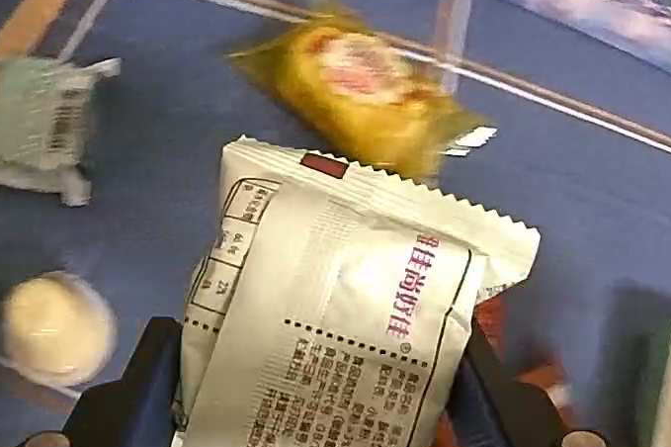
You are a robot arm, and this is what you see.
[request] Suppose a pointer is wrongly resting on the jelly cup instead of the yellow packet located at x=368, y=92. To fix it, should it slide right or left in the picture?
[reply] right
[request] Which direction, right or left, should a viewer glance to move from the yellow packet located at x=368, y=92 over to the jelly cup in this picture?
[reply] left
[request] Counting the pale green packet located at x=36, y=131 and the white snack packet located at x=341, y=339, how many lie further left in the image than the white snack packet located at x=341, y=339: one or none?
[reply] one
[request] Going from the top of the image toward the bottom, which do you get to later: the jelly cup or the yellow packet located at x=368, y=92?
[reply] the jelly cup
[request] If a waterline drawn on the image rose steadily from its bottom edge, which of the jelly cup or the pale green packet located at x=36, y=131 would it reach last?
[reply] the pale green packet
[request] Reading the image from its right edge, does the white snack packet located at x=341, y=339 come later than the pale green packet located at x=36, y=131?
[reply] no
